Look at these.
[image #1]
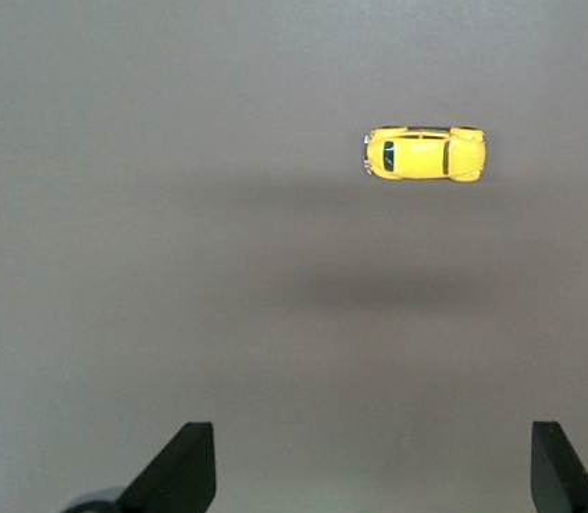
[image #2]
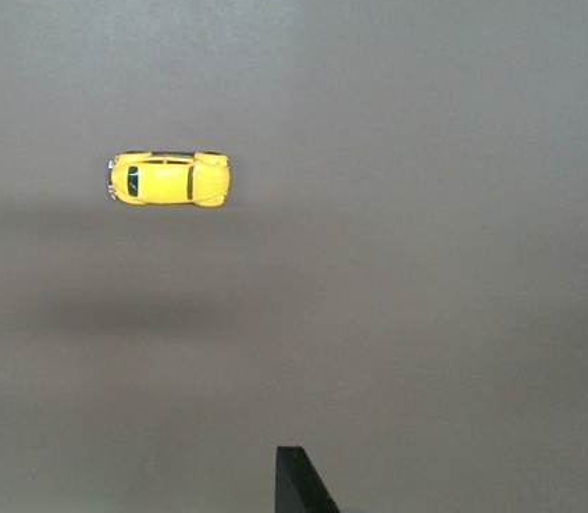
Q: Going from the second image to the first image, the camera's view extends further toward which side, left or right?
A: Left.
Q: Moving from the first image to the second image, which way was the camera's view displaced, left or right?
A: Right.
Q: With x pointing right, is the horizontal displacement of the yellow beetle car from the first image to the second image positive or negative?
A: Negative.
